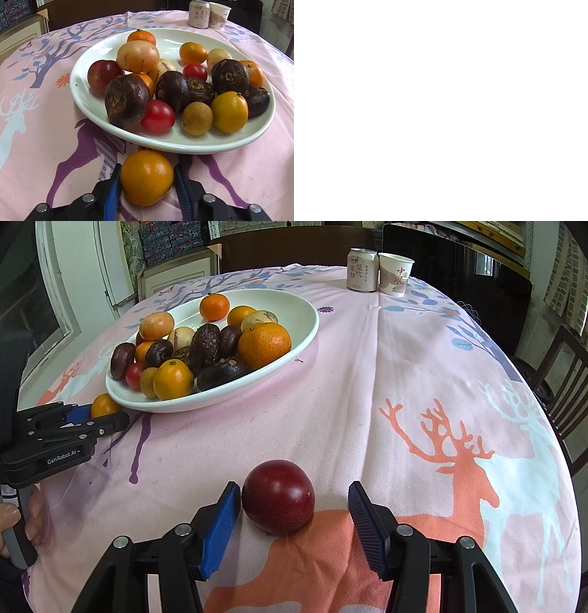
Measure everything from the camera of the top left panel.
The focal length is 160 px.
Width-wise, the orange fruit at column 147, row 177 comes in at 4 centimetres.
